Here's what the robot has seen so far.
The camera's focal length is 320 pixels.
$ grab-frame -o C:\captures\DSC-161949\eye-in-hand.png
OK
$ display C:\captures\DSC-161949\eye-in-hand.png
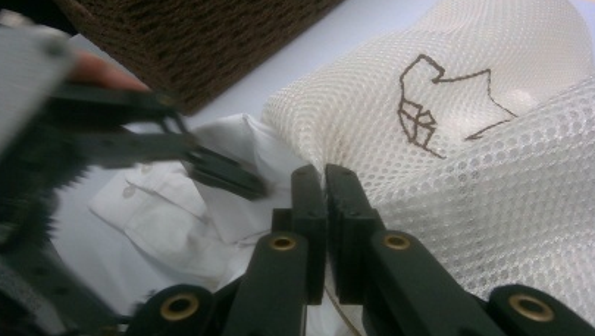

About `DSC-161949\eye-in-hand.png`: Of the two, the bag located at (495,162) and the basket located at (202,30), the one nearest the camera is the bag.
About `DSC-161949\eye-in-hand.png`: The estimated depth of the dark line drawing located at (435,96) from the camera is nineteen centimetres.
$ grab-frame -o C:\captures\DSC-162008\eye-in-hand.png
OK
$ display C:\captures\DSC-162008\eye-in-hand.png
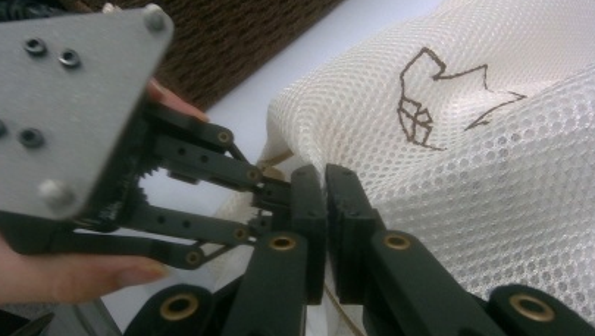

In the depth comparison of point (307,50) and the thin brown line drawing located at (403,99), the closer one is the thin brown line drawing located at (403,99).
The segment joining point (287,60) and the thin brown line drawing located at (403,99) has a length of twenty centimetres.
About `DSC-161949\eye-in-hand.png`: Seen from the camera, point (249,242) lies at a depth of twenty-one centimetres.
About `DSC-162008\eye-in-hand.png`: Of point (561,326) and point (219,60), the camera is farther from point (219,60).
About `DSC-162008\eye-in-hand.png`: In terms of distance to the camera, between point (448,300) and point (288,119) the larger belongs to point (288,119).
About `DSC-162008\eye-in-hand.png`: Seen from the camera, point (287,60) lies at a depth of thirty-four centimetres.
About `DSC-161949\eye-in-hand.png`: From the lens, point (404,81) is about nineteen centimetres away.
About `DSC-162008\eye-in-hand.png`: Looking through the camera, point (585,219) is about fourteen centimetres away.
